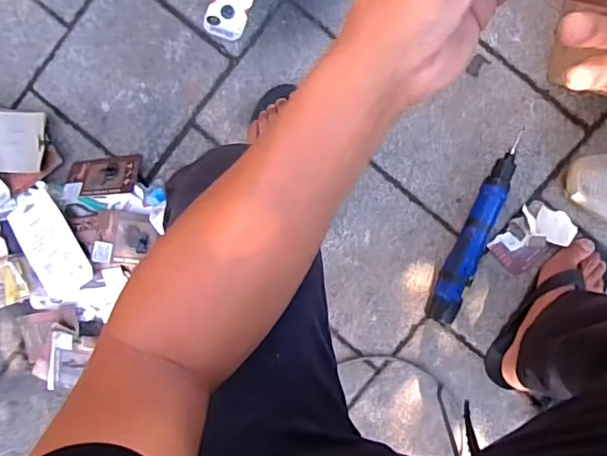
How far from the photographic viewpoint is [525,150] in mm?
863

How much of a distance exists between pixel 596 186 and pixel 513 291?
0.658 feet

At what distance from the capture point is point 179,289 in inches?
12.94

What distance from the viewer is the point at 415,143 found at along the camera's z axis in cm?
88.0

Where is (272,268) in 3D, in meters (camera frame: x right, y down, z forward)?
(-0.020, 0.025, 0.345)

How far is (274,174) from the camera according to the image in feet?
1.06

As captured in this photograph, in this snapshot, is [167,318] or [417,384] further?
[417,384]

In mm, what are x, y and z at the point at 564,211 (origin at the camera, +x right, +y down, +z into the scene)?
(404, -26, 859)

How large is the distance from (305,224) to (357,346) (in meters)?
0.61

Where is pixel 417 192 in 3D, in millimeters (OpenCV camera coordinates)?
(183, -56, 889)

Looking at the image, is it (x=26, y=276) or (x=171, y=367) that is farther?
(x=26, y=276)

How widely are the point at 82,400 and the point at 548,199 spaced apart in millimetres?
766

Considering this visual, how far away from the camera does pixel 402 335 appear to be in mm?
906

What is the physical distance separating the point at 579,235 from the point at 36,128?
2.876 ft

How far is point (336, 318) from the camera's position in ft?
3.00

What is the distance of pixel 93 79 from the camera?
908 millimetres

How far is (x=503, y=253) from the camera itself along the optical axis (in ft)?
2.89

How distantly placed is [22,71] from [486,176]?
0.77 m

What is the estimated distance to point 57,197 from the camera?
88.3 cm

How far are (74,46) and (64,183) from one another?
0.738ft

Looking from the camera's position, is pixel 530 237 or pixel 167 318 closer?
pixel 167 318
